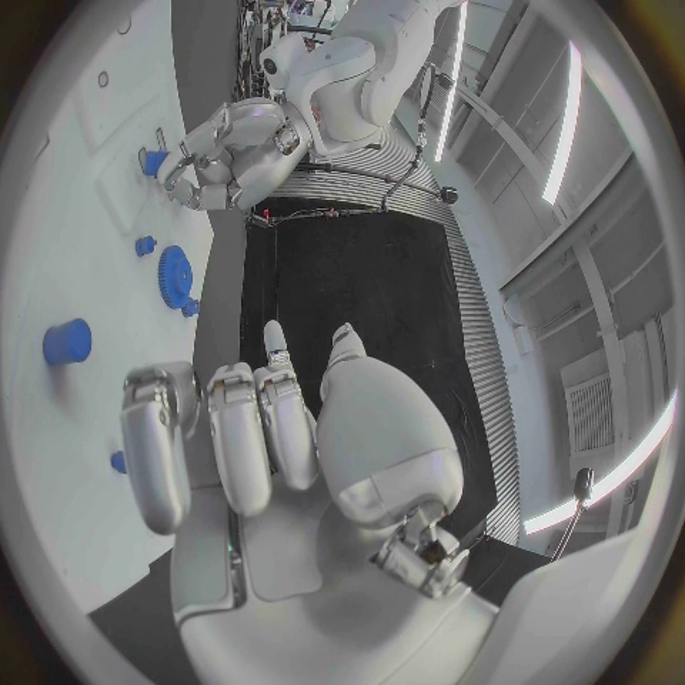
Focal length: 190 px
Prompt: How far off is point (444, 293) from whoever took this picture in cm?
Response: 122.2 cm

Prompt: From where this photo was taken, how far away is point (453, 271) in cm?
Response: 130.8 cm

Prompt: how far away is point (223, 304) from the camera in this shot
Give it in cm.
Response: 38.6 cm

